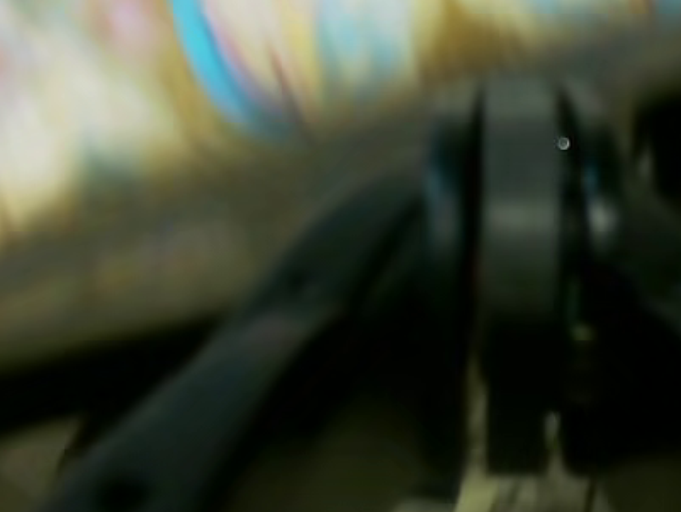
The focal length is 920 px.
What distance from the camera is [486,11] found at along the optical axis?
0.148 meters

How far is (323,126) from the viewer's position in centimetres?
15.6

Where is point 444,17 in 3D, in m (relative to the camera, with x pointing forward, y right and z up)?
(0.150, 0.017, 0.039)

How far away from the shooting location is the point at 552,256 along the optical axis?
0.091 m

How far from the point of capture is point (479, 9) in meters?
0.148

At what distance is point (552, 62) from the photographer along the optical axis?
15.0 cm

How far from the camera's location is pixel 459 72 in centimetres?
15.2

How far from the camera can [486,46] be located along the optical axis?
0.491 feet

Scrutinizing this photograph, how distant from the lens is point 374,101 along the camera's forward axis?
0.152 metres

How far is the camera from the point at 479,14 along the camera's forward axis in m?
0.148

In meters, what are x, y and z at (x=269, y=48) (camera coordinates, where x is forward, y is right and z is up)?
(0.156, -0.011, 0.034)

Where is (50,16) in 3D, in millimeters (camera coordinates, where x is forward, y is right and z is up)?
(163, -47, 40)
